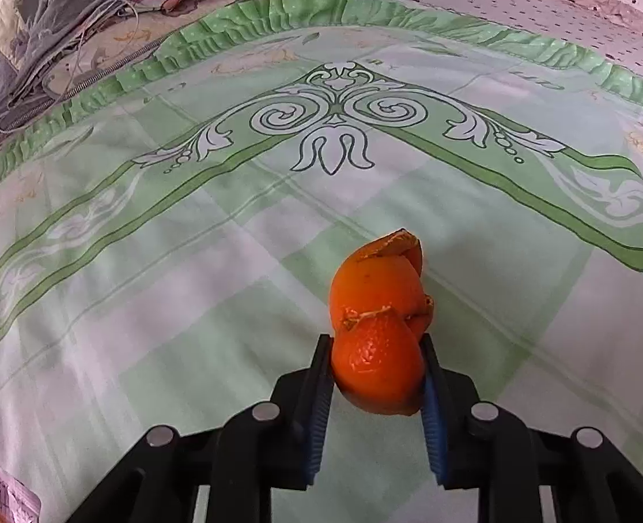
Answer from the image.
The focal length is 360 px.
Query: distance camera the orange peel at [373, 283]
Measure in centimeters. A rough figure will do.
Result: I'd say 11 cm.
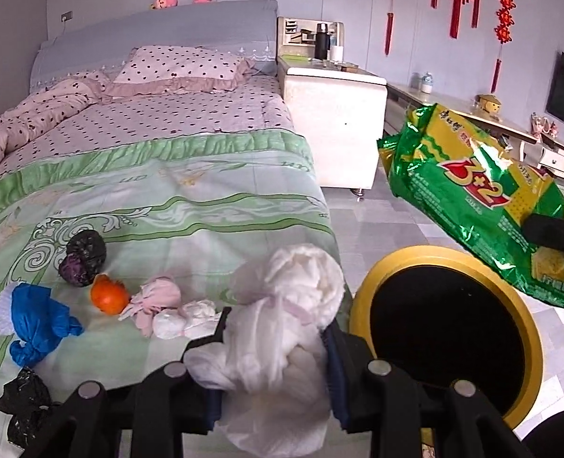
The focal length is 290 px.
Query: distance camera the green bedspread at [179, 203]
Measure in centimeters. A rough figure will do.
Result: I'd say 47 cm.
